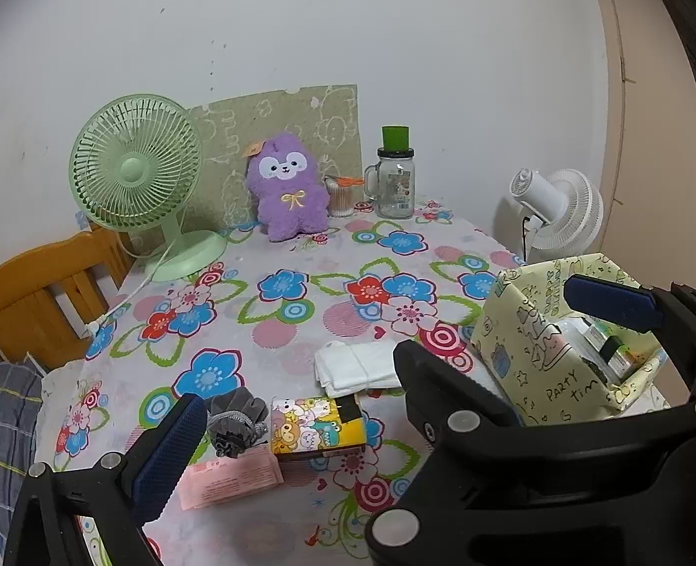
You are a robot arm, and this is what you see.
**which of the folded white cloth at pixel (358, 369) and the small swab pot at pixel (341, 198) does the camera see from farther away**
I think the small swab pot.

**So is the purple plush at pixel (289, 186) further from the camera than 68cm, would you say?**
no

**Depth-wise, the green fan at pixel (137, 181) or the grey scrunchie at pixel (234, 429): which comes first?**
The grey scrunchie, I think.

**Need the farther of the pink packet at pixel (229, 481) and the point at (183, 194) from the camera.**
The point at (183, 194) is deeper.

**What is the distance between the pink packet at pixel (229, 481) and the purple plush at pixel (289, 186), measured point to point?**
I get 47.6cm.

**Q: distance between the yellow cartoon tissue pack at pixel (316, 427) and the grey scrunchie at pixel (234, 429)?**
Around 6.6cm.

